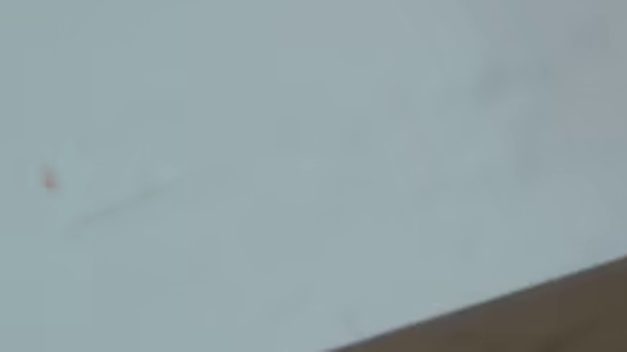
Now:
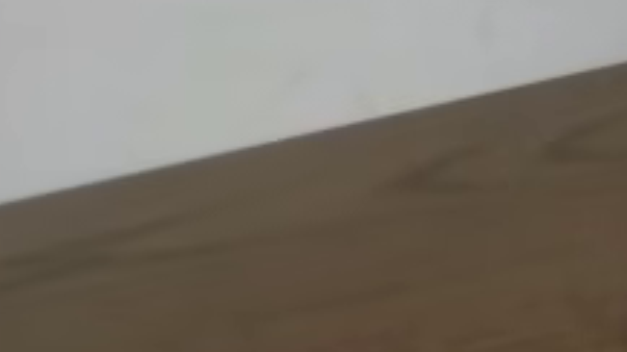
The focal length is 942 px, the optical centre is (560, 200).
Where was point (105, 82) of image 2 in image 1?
[105, 326]
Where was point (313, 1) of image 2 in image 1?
[301, 234]
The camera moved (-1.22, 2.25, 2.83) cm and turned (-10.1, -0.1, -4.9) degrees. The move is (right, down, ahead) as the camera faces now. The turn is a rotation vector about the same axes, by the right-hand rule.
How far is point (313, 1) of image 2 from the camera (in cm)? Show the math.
Match in image 1: (301, 234)
Lens distortion: small
With the camera's turn undone = (301, 234) rotated by (10.1, 0.1, 4.9) degrees = (305, 45)
Disparity in y = 45 − 1 = 44 px
Pixels from centre = 45 − 200 = -155 px
Depth = (focal length × move down − pixels from centre × move ahead) ÷ disparity = (942 × 2.25 − (-155) × 2.83) ÷ 44 = (2119.5 − (-438.65)) ÷ 44 = 2558.15 ÷ 44 = 58.1 cm
